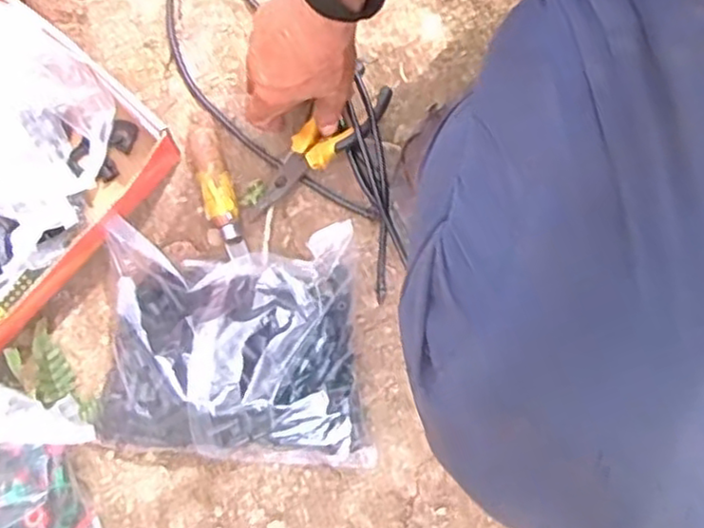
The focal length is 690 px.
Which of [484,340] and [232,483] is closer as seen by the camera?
[484,340]

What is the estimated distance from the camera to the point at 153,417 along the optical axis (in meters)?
0.50

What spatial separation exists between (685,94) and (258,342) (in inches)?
13.78

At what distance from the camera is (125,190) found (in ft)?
1.97

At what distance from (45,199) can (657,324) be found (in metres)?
0.51

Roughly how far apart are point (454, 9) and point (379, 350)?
31.3cm

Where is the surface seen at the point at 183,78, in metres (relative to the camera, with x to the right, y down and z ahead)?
(-0.147, -0.162, 0.611)

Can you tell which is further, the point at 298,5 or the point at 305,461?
the point at 305,461

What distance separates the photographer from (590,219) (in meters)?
0.21

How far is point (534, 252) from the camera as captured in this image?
0.21 m

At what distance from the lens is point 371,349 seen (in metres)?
0.57

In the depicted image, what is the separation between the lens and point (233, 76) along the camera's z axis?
0.62 metres

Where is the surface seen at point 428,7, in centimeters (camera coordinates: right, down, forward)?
(6.9, -23.2, 61.9)

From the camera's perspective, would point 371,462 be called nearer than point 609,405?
No

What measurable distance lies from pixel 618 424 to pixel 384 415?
14.95 inches

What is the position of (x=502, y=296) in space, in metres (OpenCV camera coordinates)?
(0.047, 0.010, 0.214)

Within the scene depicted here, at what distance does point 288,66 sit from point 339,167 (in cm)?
12.4

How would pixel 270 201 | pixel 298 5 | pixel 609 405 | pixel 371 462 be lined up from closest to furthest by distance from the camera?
pixel 609 405
pixel 298 5
pixel 371 462
pixel 270 201

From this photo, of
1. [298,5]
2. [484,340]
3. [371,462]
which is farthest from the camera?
[371,462]

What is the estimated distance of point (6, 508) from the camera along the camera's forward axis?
19.27 inches

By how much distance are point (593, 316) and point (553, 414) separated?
3.1 centimetres

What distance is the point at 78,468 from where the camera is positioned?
57.3 cm

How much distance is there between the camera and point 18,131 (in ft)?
1.88
